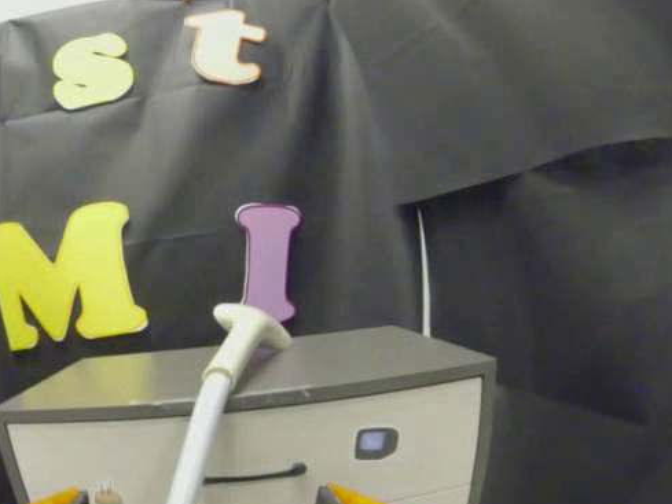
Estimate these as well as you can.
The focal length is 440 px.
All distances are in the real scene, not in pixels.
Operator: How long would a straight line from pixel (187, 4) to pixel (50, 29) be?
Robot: roughly 369 mm
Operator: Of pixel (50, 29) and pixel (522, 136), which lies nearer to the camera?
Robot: pixel (522, 136)
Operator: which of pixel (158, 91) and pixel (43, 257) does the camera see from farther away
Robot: pixel (158, 91)
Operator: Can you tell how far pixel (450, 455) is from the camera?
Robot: roughly 424 mm
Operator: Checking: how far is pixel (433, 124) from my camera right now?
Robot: roughly 857 mm
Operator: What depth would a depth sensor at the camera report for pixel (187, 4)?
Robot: roughly 965 mm
